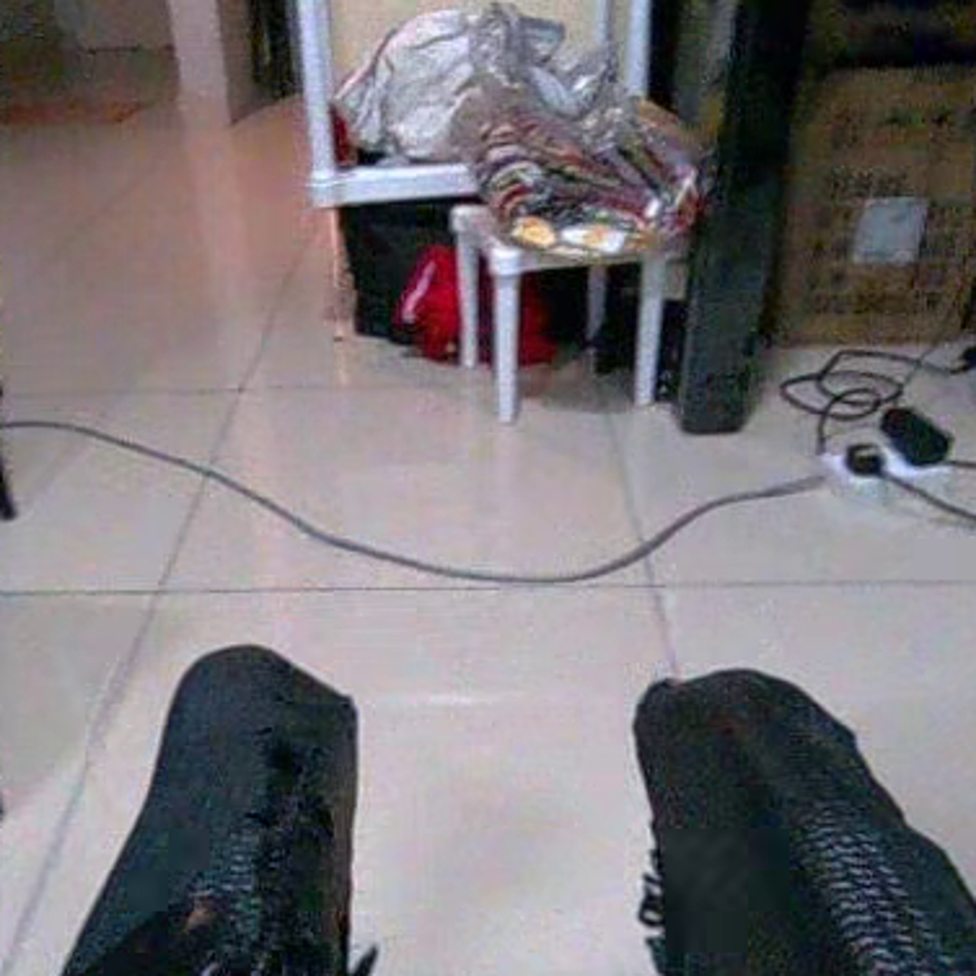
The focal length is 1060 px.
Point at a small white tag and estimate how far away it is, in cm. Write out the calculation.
Position in the image: (891, 221)
Edges: (855, 231), (922, 231)
Size in pixels = 922 - 855 = 67 px
Real size ~ 9.7 cm
Depth = focal length * real size / size in pixels = 1060 * 9.7 / 67 = 153.5 cm
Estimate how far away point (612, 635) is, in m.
1.096
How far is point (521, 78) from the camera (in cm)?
125.2
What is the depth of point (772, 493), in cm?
130.3
